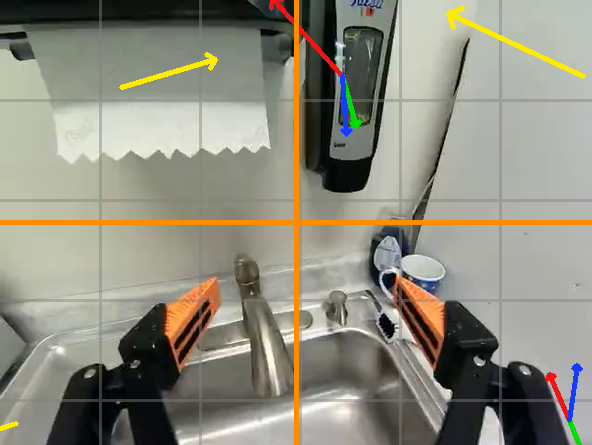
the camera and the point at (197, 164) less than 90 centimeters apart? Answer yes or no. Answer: yes
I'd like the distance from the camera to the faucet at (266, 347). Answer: about 26.7 centimeters
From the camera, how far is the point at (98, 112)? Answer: about 19.6 centimeters
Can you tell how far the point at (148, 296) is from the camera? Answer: about 49.5 centimeters
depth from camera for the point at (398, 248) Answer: about 51.5 centimeters
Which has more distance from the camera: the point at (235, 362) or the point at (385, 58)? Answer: the point at (235, 362)
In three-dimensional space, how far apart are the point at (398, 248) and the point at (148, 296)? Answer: about 58.1 centimeters
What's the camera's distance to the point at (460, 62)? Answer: about 41.5 centimeters
